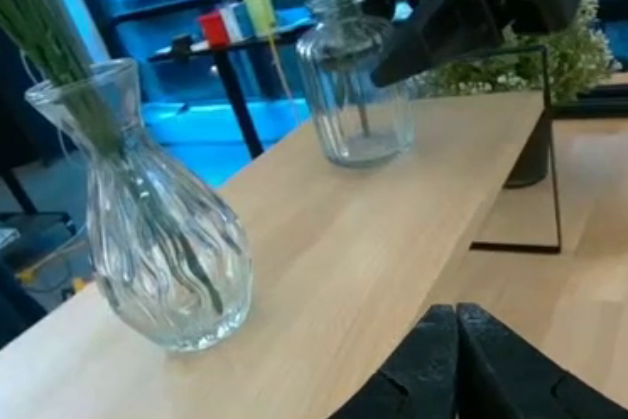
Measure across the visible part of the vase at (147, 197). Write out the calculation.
Actual span ≈ 11.8 cm
Edge pixels: (96, 65), (205, 347)
Span in pixels = √((205 - 96)² + (347 - 65)²) = 302 px
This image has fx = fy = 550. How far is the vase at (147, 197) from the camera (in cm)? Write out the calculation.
Distance from the camera = focal length × actual span / span in pixels = 550 × 11.8 / 302 = 21.5 cm
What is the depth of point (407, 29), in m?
0.306
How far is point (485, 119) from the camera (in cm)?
39.1
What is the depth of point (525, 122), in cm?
37.3
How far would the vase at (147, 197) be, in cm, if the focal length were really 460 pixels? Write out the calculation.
Distance from the camera = focal length × actual span / span in pixels = 460 × 11.8 / 302 = 18.0 cm
